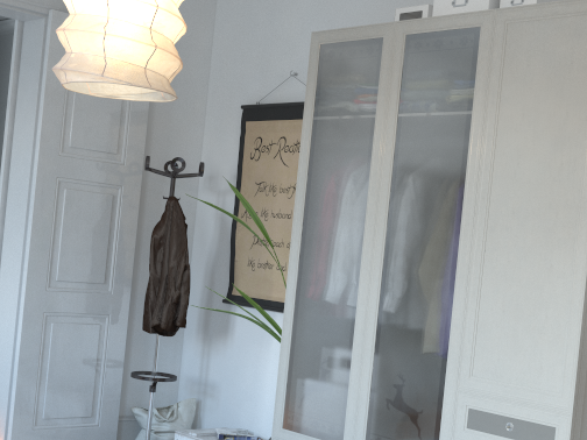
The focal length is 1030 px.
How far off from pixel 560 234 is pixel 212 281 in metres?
2.85

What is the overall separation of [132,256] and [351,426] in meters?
2.09

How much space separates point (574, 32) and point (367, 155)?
3.52 meters

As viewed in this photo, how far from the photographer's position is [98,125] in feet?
18.3

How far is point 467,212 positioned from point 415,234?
2.49 m

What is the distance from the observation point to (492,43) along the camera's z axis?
3.82 m

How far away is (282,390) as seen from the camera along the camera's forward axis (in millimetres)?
4451

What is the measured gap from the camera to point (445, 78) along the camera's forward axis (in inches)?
257

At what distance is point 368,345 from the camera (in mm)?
4119

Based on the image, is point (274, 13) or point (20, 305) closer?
point (20, 305)

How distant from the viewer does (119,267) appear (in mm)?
5721

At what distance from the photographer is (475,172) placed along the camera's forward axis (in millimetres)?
3825

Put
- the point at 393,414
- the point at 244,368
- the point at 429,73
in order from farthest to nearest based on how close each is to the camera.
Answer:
1. the point at 429,73
2. the point at 393,414
3. the point at 244,368

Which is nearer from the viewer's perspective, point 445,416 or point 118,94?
point 118,94

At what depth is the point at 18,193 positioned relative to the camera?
5.49 metres

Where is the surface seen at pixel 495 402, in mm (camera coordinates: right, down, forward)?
(716, 647, 3666)

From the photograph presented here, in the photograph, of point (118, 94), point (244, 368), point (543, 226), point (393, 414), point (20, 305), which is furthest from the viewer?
point (393, 414)

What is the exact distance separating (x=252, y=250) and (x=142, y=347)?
0.89 metres

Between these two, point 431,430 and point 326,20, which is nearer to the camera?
point 326,20

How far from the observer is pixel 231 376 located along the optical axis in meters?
5.82

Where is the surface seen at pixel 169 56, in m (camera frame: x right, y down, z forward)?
(-0.31, -0.41, 2.62)

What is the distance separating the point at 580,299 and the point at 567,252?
0.17 metres

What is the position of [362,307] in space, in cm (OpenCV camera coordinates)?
(28, 35, 416)
